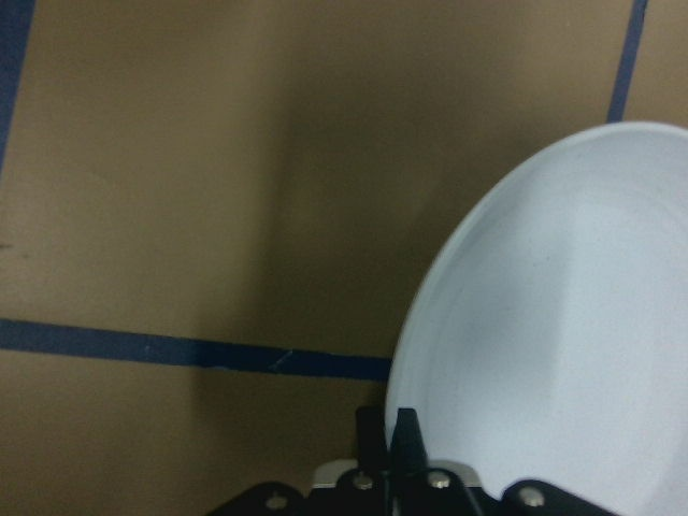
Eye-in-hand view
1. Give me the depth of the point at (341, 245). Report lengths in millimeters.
196 mm.
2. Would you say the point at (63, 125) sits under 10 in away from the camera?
Yes.
